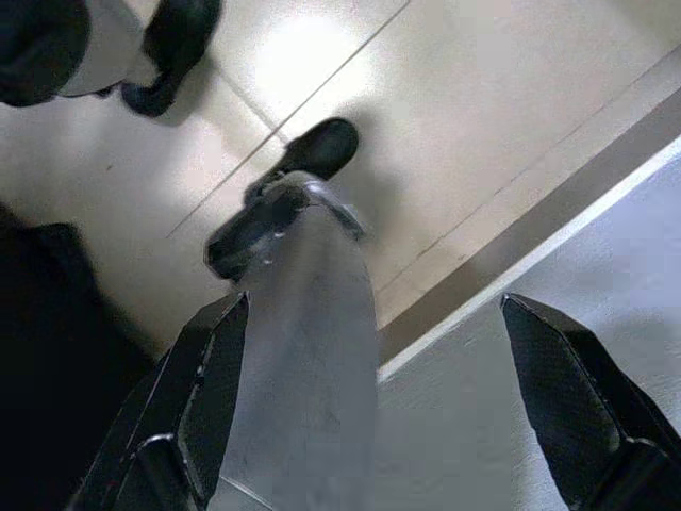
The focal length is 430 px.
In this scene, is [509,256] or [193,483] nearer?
[193,483]

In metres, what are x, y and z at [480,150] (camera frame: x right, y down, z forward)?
(0.209, -0.145, 0.644)

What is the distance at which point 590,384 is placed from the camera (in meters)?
0.075

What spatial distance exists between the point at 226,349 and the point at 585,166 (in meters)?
0.705

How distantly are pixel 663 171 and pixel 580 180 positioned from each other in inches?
4.05

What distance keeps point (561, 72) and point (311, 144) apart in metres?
0.366

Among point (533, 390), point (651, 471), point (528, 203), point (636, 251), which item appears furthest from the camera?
point (528, 203)

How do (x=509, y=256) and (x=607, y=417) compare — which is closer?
(x=607, y=417)

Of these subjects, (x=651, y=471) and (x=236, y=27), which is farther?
(x=236, y=27)

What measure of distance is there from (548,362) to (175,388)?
73 mm

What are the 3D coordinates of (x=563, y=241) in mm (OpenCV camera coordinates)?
(317, -9, 610)

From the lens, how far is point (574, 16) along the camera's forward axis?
57.7 centimetres

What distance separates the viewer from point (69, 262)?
2.207 feet

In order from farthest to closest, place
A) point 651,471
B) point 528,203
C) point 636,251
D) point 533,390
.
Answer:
point 528,203 → point 636,251 → point 533,390 → point 651,471

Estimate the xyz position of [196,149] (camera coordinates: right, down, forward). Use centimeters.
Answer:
(-21.5, -14.6, 63.8)

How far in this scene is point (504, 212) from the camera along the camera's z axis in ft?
2.219

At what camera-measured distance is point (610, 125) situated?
62.9 cm

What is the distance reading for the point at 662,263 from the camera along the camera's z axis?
1.593 ft

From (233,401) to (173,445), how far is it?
0.028 meters

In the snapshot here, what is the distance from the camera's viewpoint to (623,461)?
0.068m

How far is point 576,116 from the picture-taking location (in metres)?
0.625

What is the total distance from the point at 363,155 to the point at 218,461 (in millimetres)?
592

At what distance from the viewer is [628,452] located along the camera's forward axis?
0.220 feet
